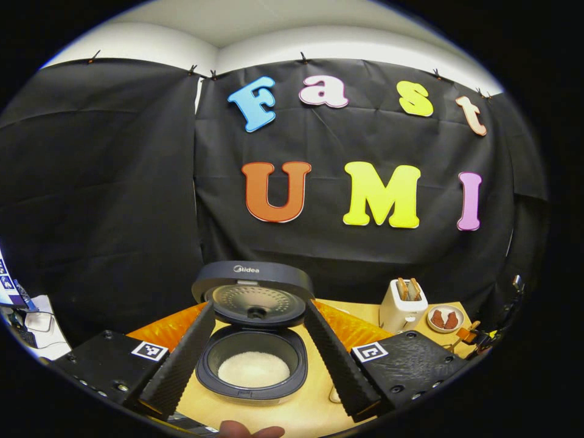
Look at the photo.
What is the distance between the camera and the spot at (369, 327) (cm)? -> The spot at (369, 327) sits about 9.8 cm away.
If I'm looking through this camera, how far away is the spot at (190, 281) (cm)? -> The camera is 84.9 cm from the spot at (190, 281).
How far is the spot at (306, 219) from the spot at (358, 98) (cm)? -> The distance is about 66.3 cm.
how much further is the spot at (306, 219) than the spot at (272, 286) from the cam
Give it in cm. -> About 55.1 cm further away.
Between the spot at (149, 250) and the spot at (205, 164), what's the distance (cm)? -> Somewhere around 52.6 cm.
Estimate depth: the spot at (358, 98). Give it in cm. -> 66.4 cm, roughly.
